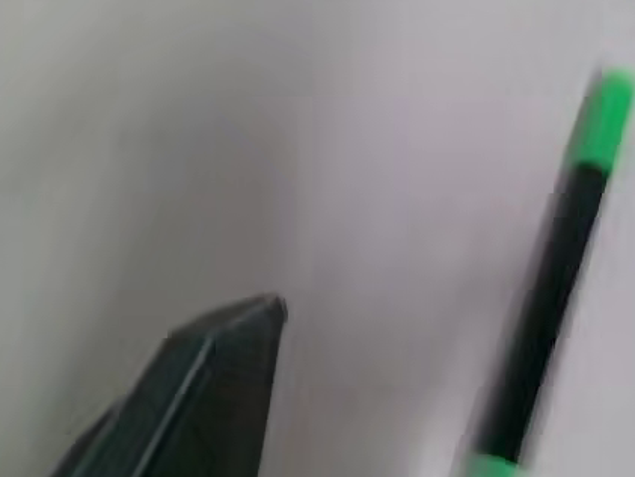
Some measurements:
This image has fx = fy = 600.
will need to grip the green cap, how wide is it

1.5 centimetres, roughly.

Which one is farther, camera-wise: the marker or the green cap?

The green cap is further away.

